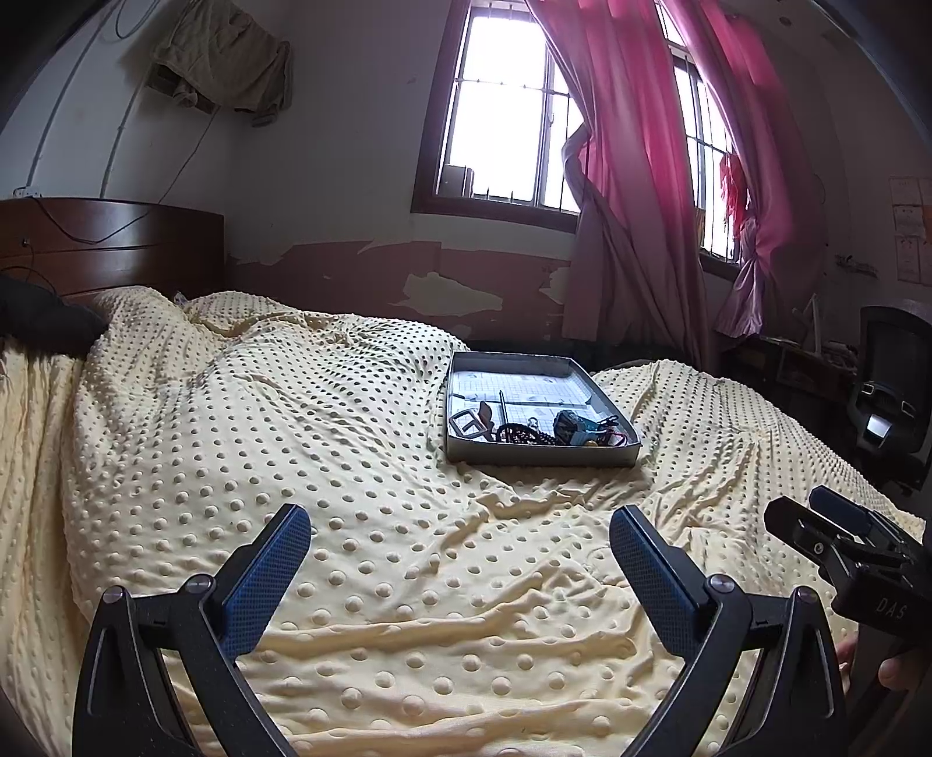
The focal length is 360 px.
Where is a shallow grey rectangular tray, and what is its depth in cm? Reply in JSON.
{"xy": [539, 385], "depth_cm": 65.4}
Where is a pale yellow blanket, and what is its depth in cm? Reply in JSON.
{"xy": [458, 608], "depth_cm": 19.8}
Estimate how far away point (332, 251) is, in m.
1.295
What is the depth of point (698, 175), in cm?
116.0
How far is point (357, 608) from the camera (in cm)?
18.2
